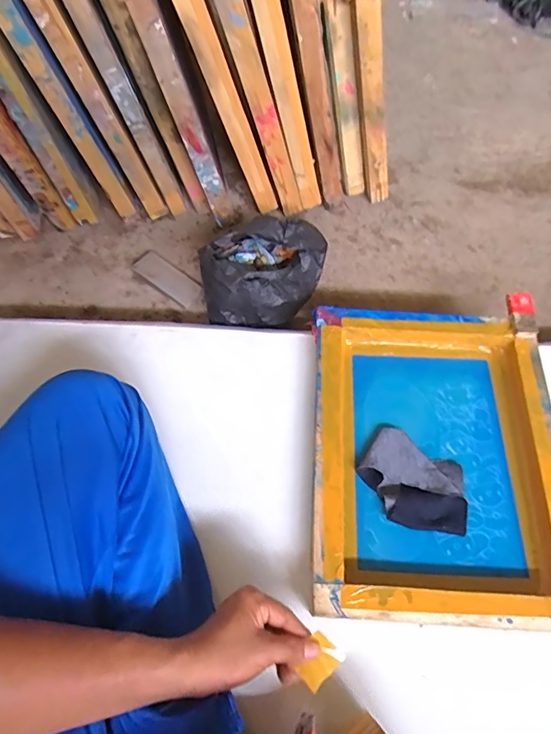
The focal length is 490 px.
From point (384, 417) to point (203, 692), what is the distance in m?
0.398

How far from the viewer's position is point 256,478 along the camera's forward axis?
635mm

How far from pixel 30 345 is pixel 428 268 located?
685mm

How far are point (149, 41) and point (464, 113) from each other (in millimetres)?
803

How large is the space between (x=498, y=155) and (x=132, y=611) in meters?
1.085

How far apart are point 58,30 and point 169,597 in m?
0.743

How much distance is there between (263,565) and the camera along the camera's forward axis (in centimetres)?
58.8

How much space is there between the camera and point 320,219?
3.191 ft

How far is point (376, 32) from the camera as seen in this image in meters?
0.695

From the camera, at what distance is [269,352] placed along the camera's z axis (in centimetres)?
73.2

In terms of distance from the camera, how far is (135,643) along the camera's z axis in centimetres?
42.4

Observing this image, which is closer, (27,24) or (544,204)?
(27,24)

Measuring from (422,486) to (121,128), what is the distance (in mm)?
732

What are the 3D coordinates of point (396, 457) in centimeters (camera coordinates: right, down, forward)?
(16.2, 12.1, 64.7)

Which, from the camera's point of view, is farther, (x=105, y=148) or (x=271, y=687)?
(x=105, y=148)

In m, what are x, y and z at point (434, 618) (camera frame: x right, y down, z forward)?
(0.174, 0.274, 0.529)

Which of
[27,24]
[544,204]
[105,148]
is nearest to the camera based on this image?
[27,24]

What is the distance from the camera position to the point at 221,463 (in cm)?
65.7

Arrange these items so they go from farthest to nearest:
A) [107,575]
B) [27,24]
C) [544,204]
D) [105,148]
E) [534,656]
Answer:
[544,204] → [105,148] → [27,24] → [534,656] → [107,575]

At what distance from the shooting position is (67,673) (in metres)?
0.388

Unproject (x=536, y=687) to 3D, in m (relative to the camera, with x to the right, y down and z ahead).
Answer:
(0.286, 0.352, 0.533)

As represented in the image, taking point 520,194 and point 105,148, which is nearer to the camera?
point 105,148

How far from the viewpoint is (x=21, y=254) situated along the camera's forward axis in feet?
3.029
